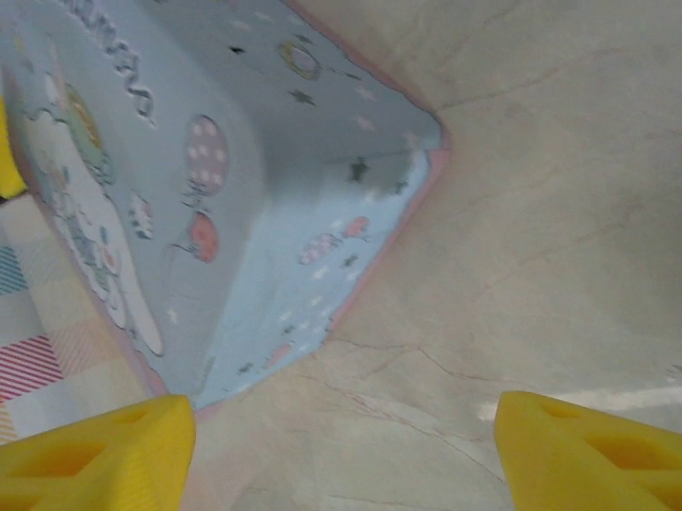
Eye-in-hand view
In the gripper's forward direction, the gap from the tips to the pale blue cartoon-printed tin box @ [226, 170] measures 0.8 in.
The left-right offset of the pale blue cartoon-printed tin box @ [226, 170] with respect to the end effector is 1.0 in to the left.
In the tool frame, the up-or-down offset from the tool line to the pale blue cartoon-printed tin box @ [226, 170] is 1.9 in up.
